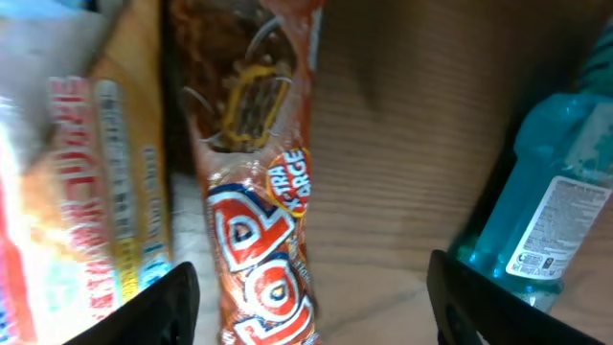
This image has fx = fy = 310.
| distance from camera to point (x=221, y=224) | 10.9 centimeters |
| distance from camera to point (x=101, y=244) | 8.6 centimeters |
| distance from camera to point (x=594, y=82) | 15.0 centimeters |
| distance from camera to point (x=295, y=169) | 11.4 centimeters |
| distance from camera to point (x=255, y=144) | 10.2 centimeters |
| distance from camera to point (x=51, y=109) | 7.0 centimeters |
